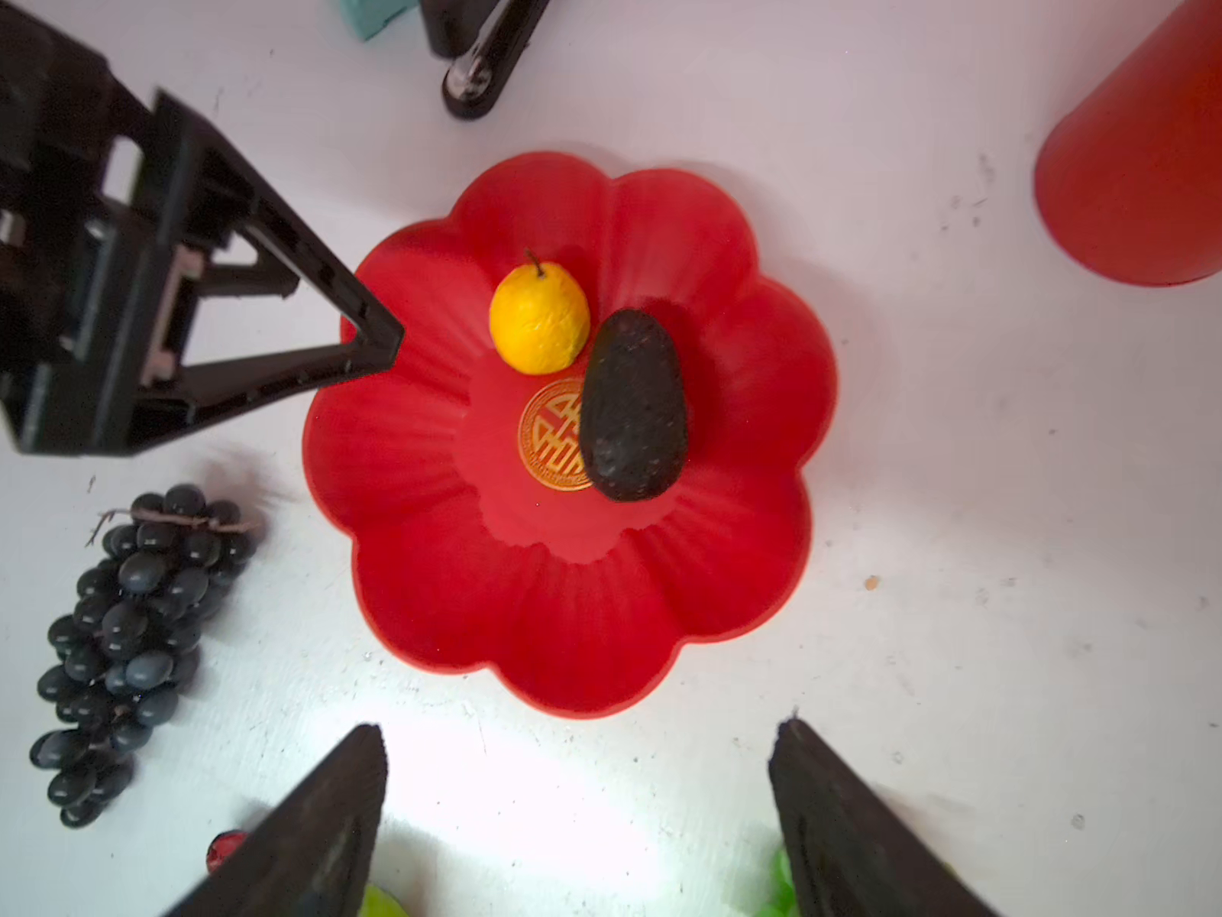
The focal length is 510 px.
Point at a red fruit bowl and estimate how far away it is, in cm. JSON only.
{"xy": [550, 584], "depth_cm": 27.2}
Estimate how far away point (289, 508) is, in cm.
30.9
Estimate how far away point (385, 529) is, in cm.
26.0
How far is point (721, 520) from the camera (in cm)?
25.9
